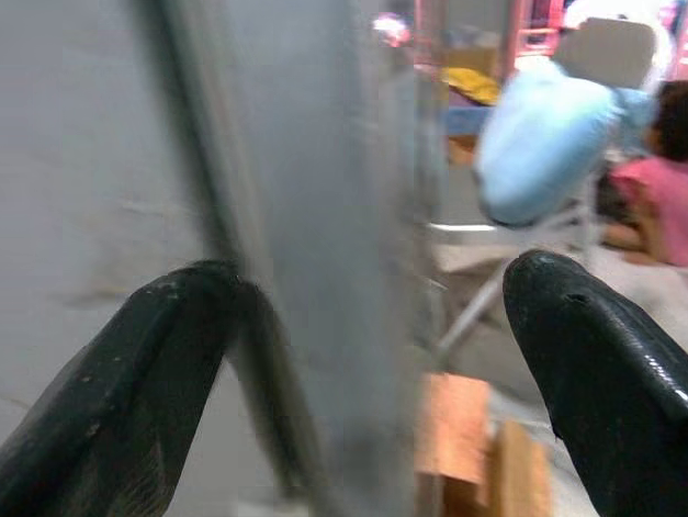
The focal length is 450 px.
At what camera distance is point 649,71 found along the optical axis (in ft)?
2.558

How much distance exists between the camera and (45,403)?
6.1 cm

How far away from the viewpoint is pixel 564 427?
0.078 meters

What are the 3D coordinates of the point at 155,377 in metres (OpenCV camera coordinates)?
(-0.028, 0.017, 0.065)

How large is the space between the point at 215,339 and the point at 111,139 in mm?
42

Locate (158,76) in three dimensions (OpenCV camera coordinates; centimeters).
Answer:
(-3.2, -3.2, 7.7)

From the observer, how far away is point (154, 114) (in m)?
0.080

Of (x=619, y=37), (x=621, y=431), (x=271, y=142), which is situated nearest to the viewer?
(x=621, y=431)

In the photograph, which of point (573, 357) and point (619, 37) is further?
point (619, 37)

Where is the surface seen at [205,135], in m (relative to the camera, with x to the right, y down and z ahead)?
(-0.026, -0.023, 0.082)

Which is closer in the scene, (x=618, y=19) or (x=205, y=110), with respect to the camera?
(x=205, y=110)

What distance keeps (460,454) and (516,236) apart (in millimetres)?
421

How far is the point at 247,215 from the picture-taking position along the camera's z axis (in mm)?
92

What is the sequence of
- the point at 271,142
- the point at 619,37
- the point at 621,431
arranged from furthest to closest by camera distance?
1. the point at 619,37
2. the point at 271,142
3. the point at 621,431

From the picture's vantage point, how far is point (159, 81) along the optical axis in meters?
0.077

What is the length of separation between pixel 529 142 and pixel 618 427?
0.880 meters

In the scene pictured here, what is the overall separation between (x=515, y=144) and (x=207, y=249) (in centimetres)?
89.4

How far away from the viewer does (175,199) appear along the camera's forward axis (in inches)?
3.47

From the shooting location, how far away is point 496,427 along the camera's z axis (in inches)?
35.76

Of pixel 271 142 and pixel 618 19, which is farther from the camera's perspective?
pixel 618 19

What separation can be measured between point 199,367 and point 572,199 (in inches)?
35.89

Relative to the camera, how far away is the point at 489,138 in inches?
37.08
